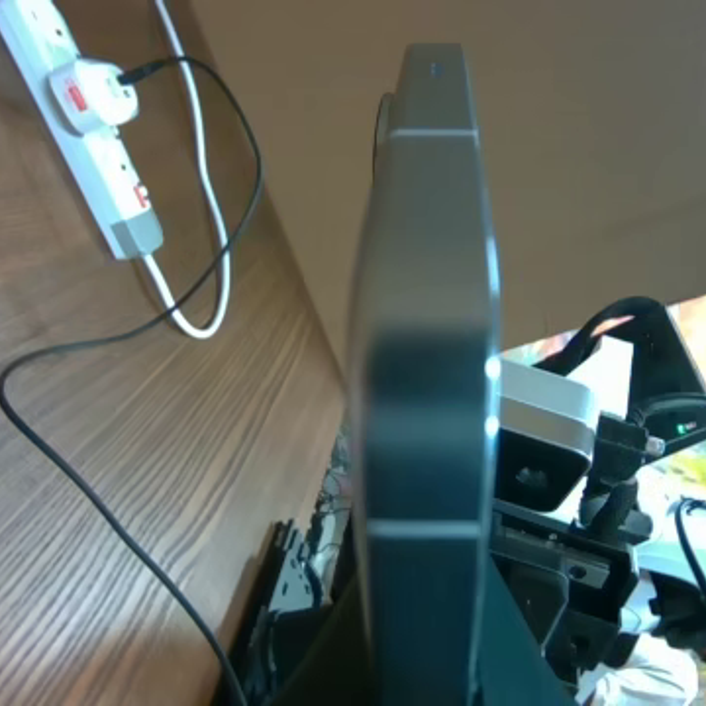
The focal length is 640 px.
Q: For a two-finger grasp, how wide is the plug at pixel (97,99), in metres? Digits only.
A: 0.047
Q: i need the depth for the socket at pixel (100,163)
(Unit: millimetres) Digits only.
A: 498
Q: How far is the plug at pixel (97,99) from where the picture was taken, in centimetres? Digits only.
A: 46.5
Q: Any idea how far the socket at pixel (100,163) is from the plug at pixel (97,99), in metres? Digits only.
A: 0.052
